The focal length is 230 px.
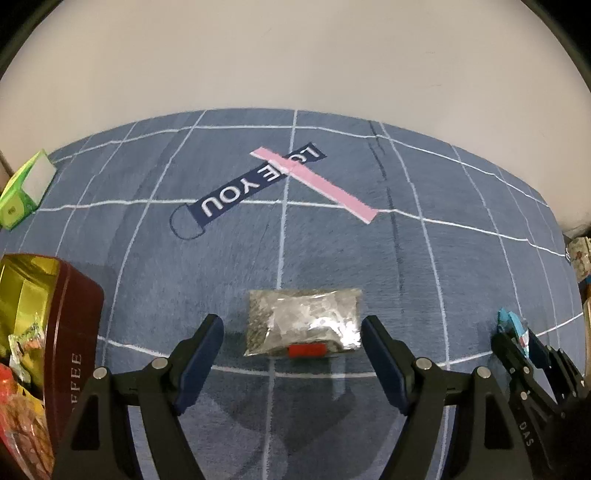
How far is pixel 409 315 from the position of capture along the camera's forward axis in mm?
140

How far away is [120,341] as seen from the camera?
0.387ft

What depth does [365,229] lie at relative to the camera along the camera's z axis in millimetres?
172

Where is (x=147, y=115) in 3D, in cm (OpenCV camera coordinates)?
(-22.8, -22.0, 25.3)

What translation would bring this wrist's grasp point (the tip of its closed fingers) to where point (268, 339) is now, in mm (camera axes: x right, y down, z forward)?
(-11, 7, -24)

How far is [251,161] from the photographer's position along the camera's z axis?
20.3cm

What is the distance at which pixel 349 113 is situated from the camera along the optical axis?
0.851 ft

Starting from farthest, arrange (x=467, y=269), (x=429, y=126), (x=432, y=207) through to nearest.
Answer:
1. (x=429, y=126)
2. (x=432, y=207)
3. (x=467, y=269)

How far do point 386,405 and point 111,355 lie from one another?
19.1 centimetres

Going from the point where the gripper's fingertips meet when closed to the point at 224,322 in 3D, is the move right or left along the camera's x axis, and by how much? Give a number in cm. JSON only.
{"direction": "left", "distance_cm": 4.2}

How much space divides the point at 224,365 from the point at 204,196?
135 mm

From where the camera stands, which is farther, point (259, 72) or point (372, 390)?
point (259, 72)

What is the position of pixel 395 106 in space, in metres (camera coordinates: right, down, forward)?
(0.142, -0.202, 0.238)

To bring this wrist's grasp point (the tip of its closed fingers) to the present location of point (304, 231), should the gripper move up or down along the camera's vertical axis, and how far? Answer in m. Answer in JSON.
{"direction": "up", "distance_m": 0.052}

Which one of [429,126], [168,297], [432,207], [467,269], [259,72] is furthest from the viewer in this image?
[429,126]

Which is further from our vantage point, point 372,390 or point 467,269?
point 467,269

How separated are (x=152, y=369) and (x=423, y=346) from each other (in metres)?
0.159

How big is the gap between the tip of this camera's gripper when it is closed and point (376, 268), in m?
0.071

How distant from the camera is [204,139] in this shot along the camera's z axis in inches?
8.73

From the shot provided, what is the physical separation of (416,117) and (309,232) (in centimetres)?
25.5

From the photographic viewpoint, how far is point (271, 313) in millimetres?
112

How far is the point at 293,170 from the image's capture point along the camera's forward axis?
199 millimetres

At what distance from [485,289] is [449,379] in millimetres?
152

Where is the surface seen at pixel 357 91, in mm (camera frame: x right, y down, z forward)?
(86, -212, 230)

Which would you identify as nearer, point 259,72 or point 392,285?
point 392,285

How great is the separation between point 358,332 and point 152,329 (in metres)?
0.129

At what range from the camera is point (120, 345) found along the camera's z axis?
0.117m
